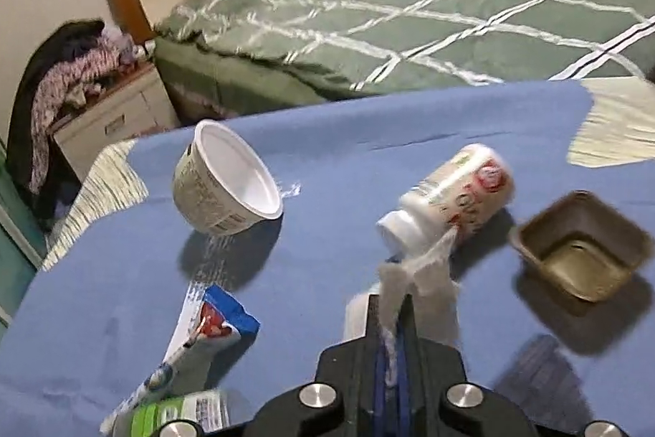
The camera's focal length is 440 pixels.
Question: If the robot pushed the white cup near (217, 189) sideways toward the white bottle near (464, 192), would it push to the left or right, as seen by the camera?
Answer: right

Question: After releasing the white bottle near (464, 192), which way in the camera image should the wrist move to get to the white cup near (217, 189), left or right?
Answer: left

